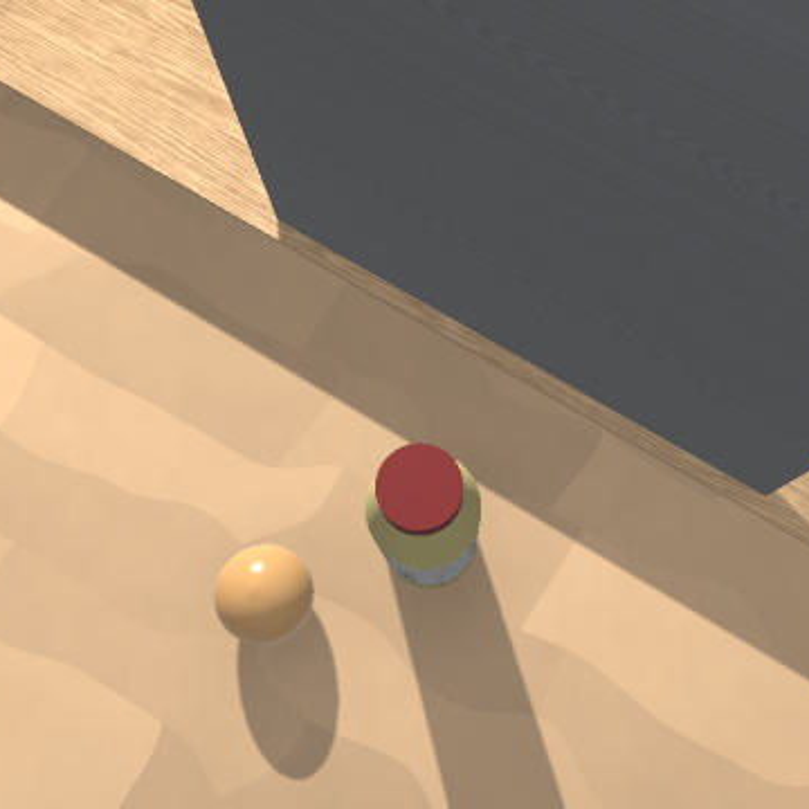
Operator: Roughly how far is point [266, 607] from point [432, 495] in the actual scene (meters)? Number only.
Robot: 0.113
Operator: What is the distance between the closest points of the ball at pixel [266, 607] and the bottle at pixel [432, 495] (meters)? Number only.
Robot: 0.033
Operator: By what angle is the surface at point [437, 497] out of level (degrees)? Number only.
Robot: 0
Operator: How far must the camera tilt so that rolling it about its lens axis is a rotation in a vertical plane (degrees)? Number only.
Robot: 72
